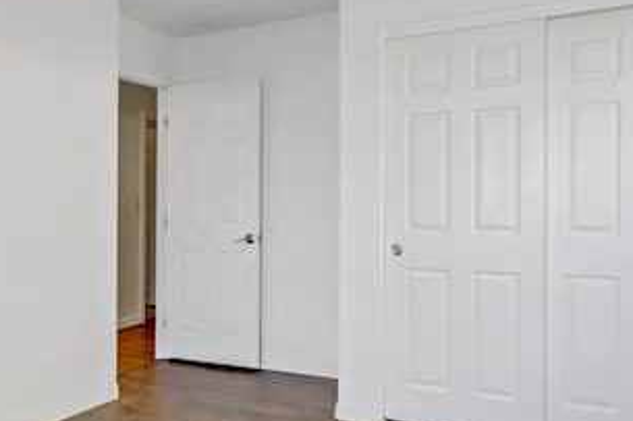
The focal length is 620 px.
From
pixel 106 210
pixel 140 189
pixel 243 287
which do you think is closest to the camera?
pixel 106 210

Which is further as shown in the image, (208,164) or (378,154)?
(208,164)

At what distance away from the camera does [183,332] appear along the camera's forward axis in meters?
4.65

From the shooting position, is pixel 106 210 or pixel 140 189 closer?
pixel 106 210

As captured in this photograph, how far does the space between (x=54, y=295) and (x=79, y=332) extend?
0.94 ft

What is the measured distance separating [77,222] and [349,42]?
183 cm

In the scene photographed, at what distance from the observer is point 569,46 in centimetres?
297

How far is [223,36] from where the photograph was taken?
4668mm

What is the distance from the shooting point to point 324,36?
14.2 ft

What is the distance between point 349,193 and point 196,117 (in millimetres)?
1746

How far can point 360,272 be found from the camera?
337 cm

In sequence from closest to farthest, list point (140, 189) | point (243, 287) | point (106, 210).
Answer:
point (106, 210)
point (243, 287)
point (140, 189)

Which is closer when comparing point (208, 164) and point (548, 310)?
point (548, 310)

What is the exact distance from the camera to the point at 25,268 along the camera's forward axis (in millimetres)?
3174

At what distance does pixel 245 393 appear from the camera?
3893mm

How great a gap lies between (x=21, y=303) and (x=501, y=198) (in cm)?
249

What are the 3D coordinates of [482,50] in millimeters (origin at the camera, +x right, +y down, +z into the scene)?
(812, -788, 3113)

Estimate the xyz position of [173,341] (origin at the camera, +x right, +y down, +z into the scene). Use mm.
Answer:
(-1097, 995, 4673)

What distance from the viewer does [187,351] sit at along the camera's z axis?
15.2ft

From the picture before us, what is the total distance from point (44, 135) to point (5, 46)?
1.60 ft

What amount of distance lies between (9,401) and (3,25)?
1.88 metres

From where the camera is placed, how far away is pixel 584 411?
2962 mm

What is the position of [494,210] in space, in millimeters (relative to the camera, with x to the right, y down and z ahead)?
(872, 1, 3105)
